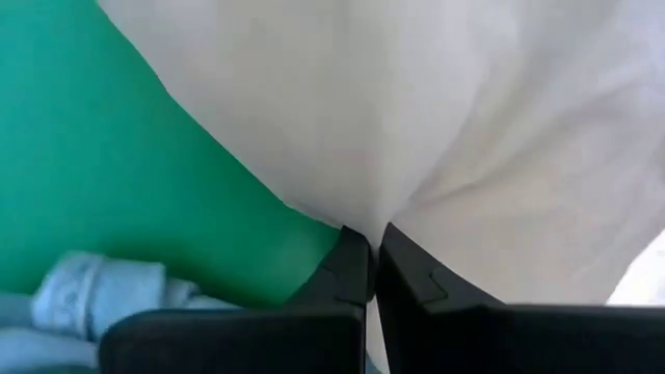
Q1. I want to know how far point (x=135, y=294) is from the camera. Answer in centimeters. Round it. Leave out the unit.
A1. 14

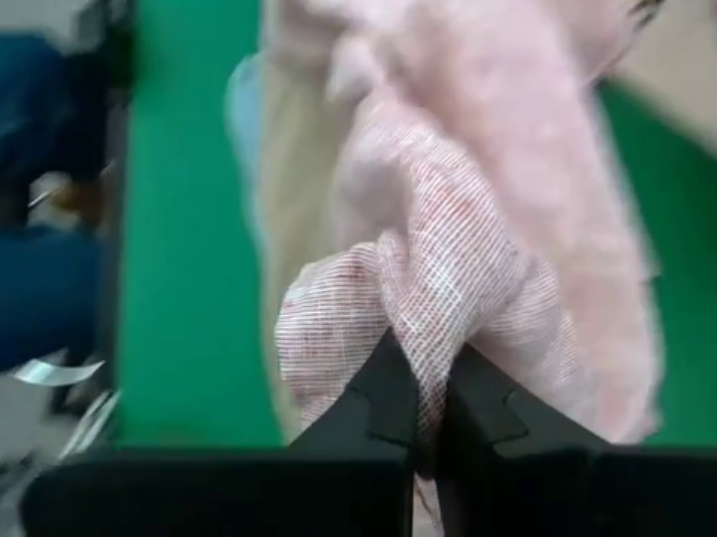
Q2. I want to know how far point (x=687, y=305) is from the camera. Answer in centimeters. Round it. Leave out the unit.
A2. 38

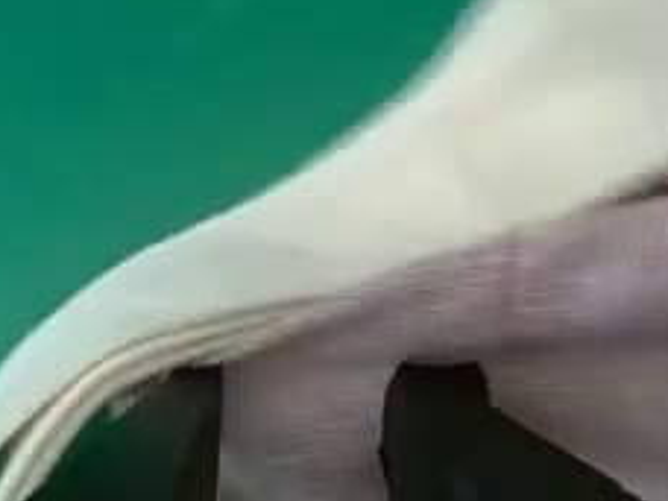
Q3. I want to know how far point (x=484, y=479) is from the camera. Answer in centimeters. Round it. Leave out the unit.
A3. 8

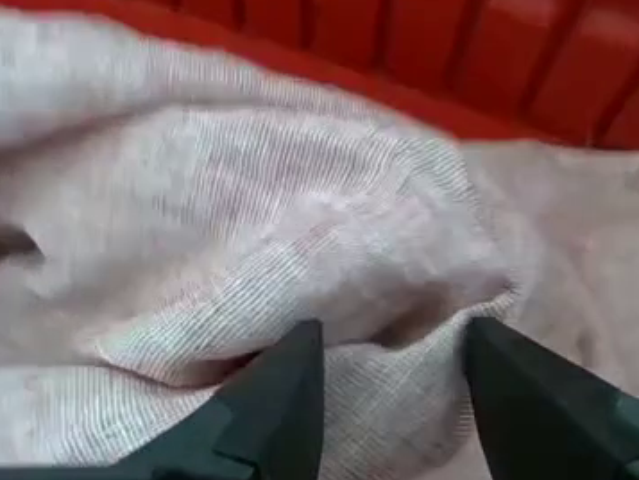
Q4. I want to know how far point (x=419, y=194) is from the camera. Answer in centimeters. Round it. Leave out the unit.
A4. 11

